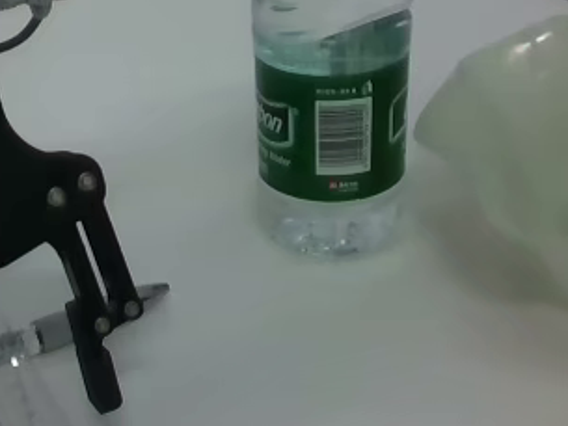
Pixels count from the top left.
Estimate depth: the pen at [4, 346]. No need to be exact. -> 391 mm
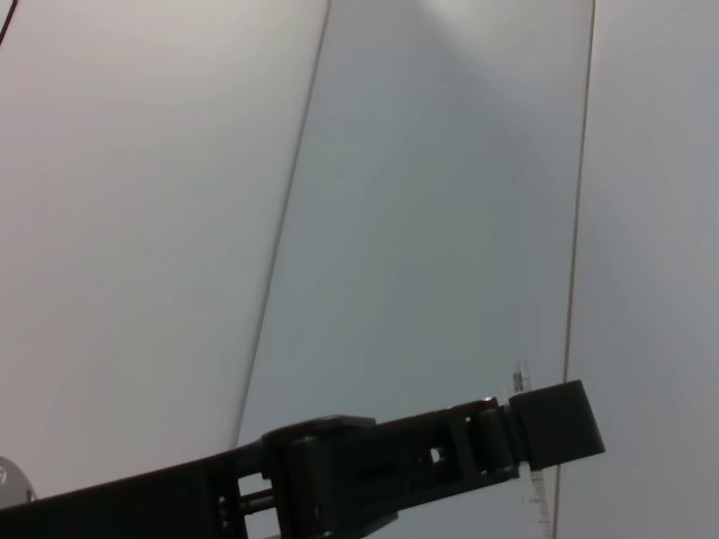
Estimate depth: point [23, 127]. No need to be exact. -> 683 mm
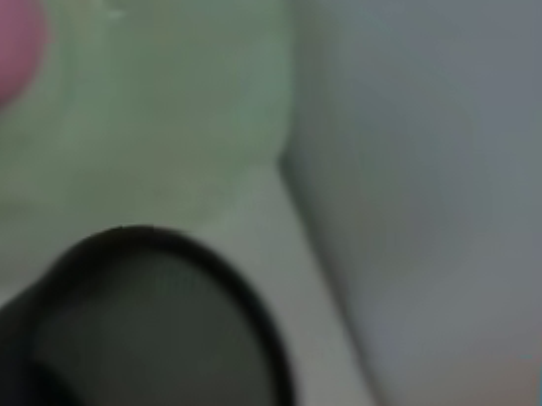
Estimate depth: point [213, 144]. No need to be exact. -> 427 mm
